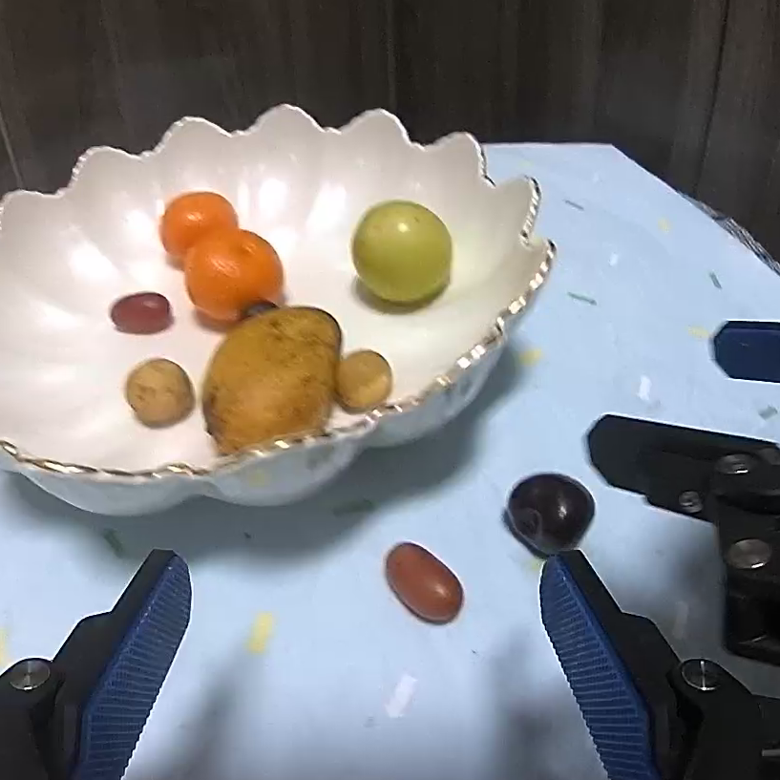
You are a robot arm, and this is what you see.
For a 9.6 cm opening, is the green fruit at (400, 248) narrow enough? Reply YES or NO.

YES

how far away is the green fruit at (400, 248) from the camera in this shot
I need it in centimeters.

It's 25.4 cm away.

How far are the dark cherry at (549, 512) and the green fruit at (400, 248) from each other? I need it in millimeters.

I get 135 mm.

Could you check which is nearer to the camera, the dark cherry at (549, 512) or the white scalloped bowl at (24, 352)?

The dark cherry is closer to the camera.

